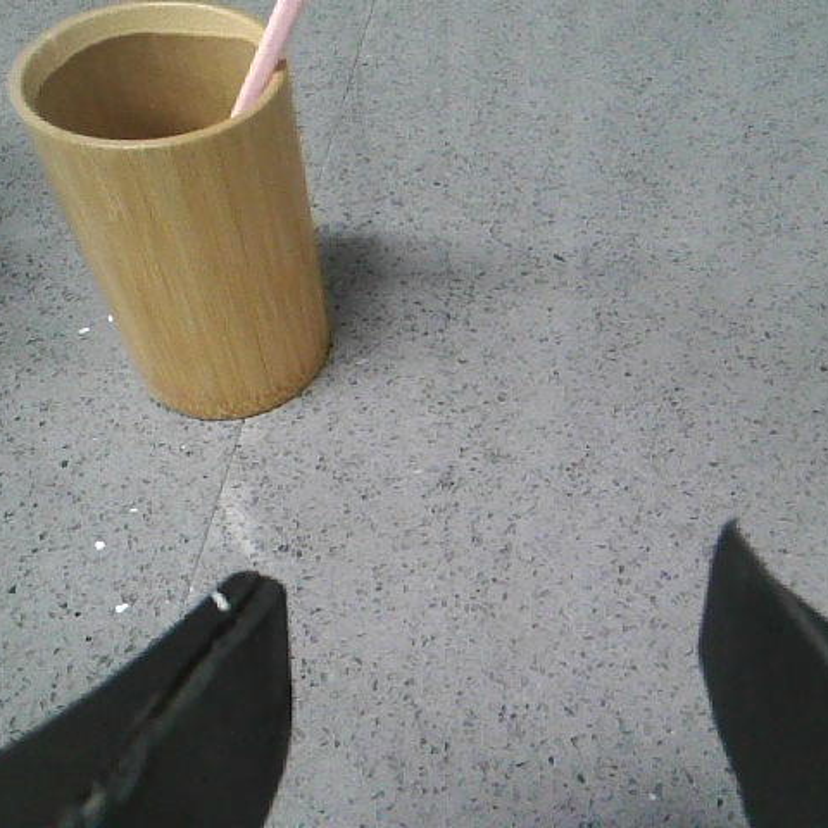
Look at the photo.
Swiping the bamboo cup toward the gripper: left or right, from the camera's view?
Right.
If you ran np.flipud on the photo, which side would the bamboo cup appear on, right or left?
Left.
